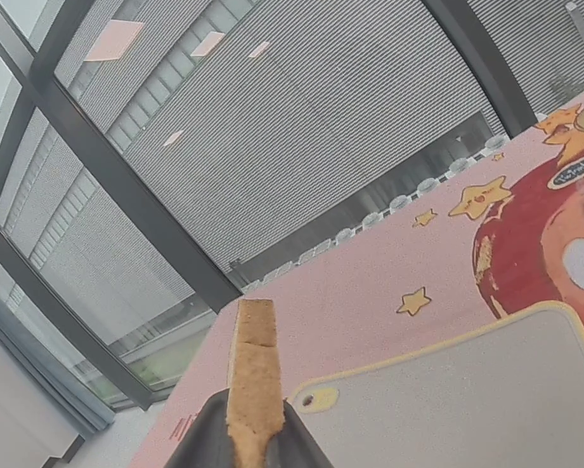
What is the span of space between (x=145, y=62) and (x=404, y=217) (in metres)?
1.298

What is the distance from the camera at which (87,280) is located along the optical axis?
77.29 inches

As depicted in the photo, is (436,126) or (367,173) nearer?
(436,126)

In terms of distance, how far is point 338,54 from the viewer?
3.600 feet

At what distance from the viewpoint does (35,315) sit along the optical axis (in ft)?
7.429

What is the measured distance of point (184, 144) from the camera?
1.388 meters

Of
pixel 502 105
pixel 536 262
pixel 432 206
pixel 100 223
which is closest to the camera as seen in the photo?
pixel 536 262

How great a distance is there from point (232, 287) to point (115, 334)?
4.036 feet

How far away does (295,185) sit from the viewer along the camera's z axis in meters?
1.374

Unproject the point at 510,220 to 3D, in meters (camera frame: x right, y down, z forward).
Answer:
(0.230, -0.014, 0.317)

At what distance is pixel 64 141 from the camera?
1326mm

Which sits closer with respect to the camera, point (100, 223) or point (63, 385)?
point (100, 223)

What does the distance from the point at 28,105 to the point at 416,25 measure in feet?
6.082

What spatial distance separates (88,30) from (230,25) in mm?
716

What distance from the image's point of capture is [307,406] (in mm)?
297

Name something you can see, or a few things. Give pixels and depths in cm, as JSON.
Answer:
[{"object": "bread", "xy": [255, 365], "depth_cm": 9.1}]

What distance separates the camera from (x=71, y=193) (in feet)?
5.347

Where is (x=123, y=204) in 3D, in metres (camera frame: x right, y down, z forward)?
(-0.791, -0.137, 1.425)
